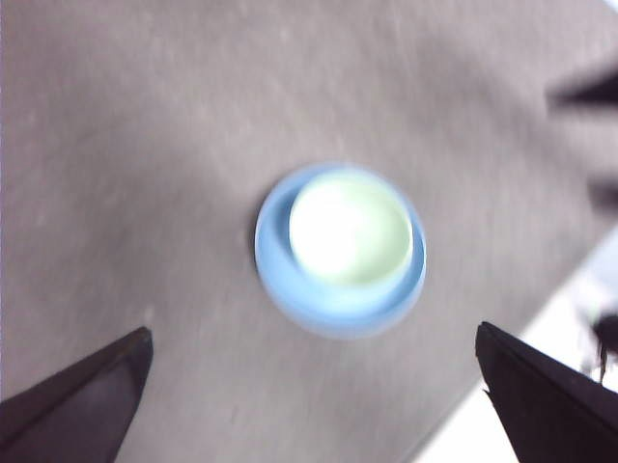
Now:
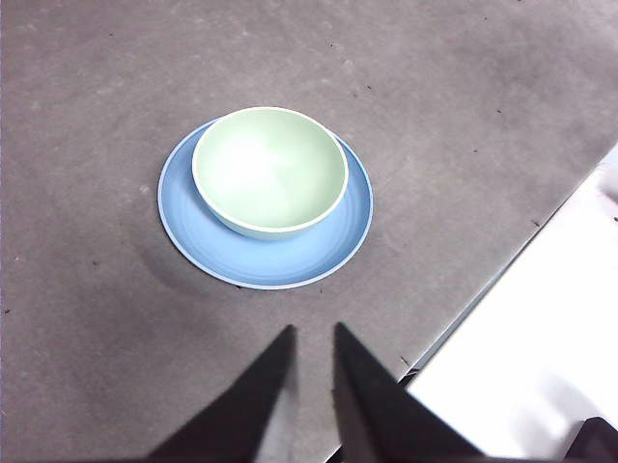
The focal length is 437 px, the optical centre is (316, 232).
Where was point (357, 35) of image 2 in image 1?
[359, 125]
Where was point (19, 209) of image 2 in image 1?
[37, 336]
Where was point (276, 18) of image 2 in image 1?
[280, 105]
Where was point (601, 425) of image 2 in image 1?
out of view
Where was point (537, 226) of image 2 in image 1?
hidden
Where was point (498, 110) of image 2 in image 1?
[487, 216]
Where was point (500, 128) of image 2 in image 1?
[486, 238]
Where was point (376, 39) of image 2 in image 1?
[377, 129]
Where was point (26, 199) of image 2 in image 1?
[42, 324]
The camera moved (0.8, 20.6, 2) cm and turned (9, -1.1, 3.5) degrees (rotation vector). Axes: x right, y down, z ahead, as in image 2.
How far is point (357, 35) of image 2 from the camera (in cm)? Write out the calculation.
Match in image 1: (359, 125)
Lens distortion: small
Corrected for the turn = (359, 125) rotated by (-9, 1.1, -3.5) degrees = (362, 193)
Parallax in y = 193 − 35 = 158 px
Pixels from centre = 193 − 232 = -39 px
Depth = (focal length × move down − pixels from centre × move ahead) ÷ parallax = (437 × 20.6 − (-39) × 2) ÷ 158 = (9002.2 − (-78)) ÷ 158 = 9080.2 ÷ 158 = 57.5 cm
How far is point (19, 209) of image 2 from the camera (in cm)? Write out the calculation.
Match in image 1: (37, 336)
Lens distortion: small
Corrected for the turn = (37, 336) rotated by (-9, 1.1, -3.5) degrees = (43, 428)
Parallax in y = 428 − 209 = 219 px
Pixels from centre = 428 − 232 = 196 px
Depth = (focal length × move down − pixels from centre × move ahead) ÷ parallax = (437 × 20.6 − 196 × 2) ÷ 219 = (9002.2 − 392) ÷ 219 = 8610.2 ÷ 219 = 39.3 cm
